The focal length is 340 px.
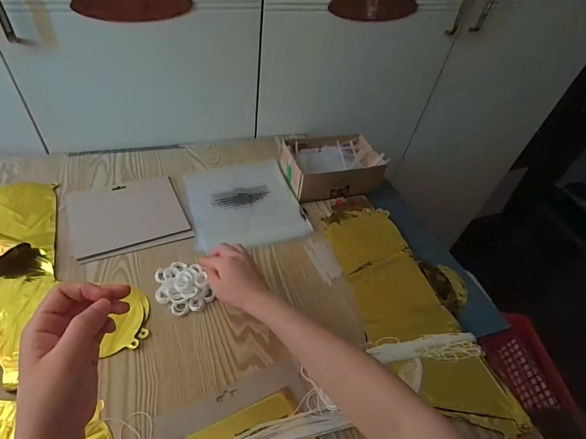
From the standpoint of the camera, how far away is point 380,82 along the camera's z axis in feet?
2.99

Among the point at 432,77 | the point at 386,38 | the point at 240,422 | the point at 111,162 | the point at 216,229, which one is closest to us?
the point at 240,422

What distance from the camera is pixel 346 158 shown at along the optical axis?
0.77m

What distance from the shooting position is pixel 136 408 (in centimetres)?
39.1

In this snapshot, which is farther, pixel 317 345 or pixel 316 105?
pixel 316 105

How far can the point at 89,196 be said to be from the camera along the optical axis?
632mm

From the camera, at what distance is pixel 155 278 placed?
1.716 feet

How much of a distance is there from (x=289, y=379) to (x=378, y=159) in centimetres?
47.9

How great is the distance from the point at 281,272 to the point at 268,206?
0.503ft

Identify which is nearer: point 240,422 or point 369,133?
point 240,422

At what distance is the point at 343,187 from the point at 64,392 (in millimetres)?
599

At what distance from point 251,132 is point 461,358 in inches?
25.70

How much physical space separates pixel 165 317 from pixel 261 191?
329mm

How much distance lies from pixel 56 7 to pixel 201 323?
0.58 metres

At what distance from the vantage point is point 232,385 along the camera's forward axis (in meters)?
0.43

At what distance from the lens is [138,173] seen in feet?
2.32

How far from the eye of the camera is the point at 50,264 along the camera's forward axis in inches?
20.32

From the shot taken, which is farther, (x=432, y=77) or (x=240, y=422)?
(x=432, y=77)

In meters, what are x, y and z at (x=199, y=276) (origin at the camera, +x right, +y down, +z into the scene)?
(-0.148, 0.090, 0.522)

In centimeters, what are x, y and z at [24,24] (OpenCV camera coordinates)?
(-44.8, -32.4, 56.0)

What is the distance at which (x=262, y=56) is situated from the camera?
757 millimetres

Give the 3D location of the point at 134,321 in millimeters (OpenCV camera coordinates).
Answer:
(-230, 148, 467)

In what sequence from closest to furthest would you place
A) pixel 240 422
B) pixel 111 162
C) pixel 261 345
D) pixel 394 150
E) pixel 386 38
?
pixel 240 422 < pixel 261 345 < pixel 111 162 < pixel 386 38 < pixel 394 150
